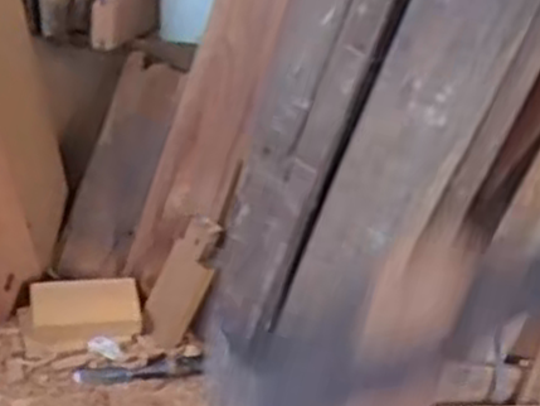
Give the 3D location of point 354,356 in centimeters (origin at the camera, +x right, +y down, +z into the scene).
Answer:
(12.0, 22.0, 137.1)

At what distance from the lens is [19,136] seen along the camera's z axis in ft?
4.336

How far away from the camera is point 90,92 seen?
4.683 feet

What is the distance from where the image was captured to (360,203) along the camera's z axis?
4.052 ft

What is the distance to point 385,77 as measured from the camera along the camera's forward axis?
44.87 inches

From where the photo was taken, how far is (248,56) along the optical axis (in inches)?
47.22

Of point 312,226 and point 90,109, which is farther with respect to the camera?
point 90,109

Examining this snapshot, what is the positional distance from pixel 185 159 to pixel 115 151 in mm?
176

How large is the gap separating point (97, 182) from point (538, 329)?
2.259 ft

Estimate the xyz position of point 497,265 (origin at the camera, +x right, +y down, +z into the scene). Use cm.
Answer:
(31.1, 8.7, 134.2)

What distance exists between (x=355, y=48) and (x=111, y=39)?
16.68 inches

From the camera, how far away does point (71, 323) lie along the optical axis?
4.506 ft

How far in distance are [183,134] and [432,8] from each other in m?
0.373

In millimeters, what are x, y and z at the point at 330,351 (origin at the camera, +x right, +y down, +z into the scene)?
(87, 214, 1372)

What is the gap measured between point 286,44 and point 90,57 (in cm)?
37.8

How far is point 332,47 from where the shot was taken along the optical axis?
1153mm

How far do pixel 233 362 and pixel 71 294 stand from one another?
0.263 meters

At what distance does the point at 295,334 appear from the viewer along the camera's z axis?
1.369 meters

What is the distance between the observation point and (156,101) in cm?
139.0

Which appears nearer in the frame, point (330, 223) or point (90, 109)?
point (330, 223)
